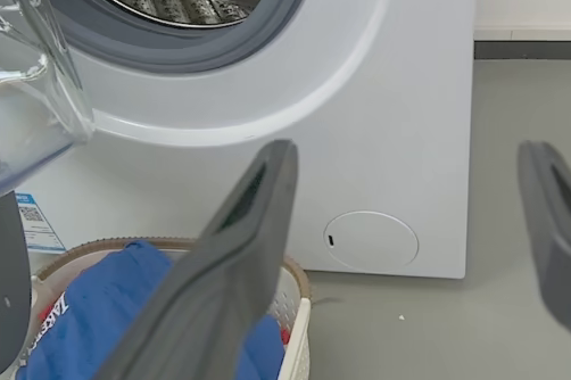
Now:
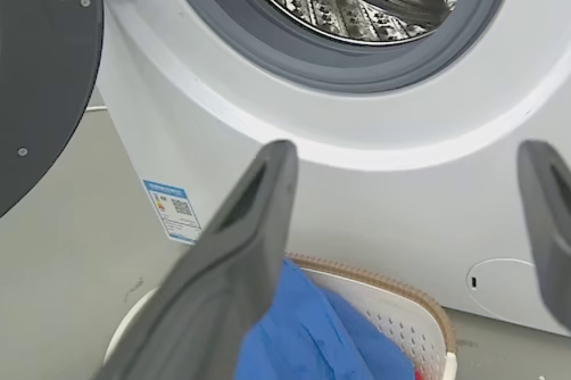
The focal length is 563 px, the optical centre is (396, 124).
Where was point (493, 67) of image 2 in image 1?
[314, 34]
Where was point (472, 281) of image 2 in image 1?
[329, 239]
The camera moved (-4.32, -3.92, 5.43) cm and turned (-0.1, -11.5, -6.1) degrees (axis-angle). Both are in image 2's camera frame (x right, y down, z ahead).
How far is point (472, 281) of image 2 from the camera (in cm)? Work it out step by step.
In image 1: (329, 239)
Lens distortion: small
With the camera's turn undone = (329, 239) rotated by (0.1, 11.5, 6.1) degrees = (430, 236)
Disparity in y = 236 - 281 = -45 px
Pixels from centre = 236 - 124 = 112 px
Depth = (focal length * move down - pixels from centre * move ahead) / disparity = (563 * (-3.92) - 112 * 5.43) / (-45) = (-2206.96 - 608.16) / (-45) = -2815.12 / (-45) = 62.6 cm
